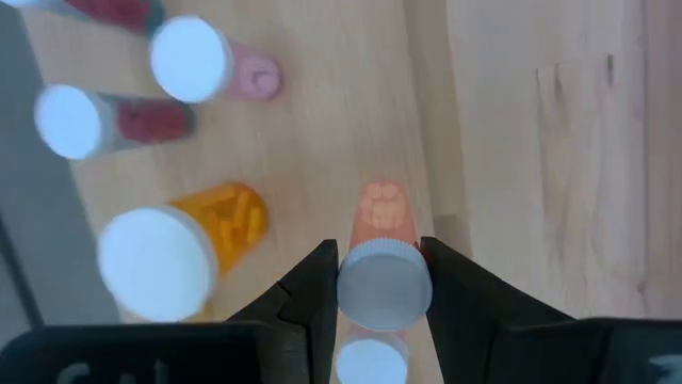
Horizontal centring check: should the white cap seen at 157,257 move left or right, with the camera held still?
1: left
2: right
2: right
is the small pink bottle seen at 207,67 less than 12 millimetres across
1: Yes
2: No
2: No
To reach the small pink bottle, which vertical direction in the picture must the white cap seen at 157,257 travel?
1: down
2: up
2: up
